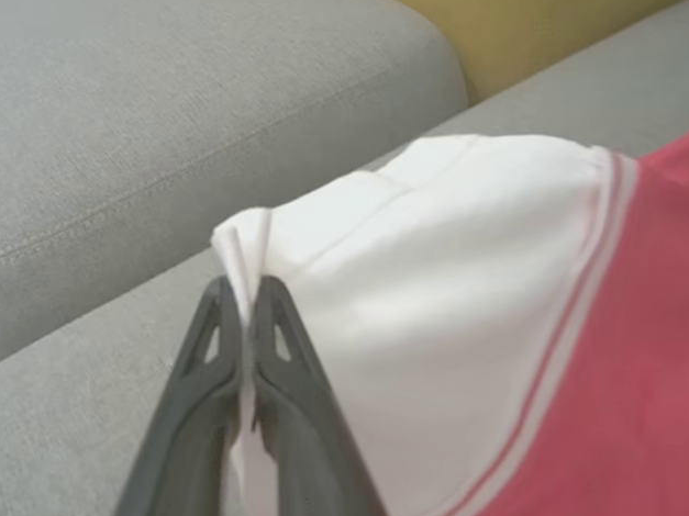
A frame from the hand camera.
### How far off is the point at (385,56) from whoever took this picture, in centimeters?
51.1

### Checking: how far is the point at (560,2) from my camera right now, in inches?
21.4

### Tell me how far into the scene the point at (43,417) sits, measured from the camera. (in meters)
0.226

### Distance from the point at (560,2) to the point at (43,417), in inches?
22.1

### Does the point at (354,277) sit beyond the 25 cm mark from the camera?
no

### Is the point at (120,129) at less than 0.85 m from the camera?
yes

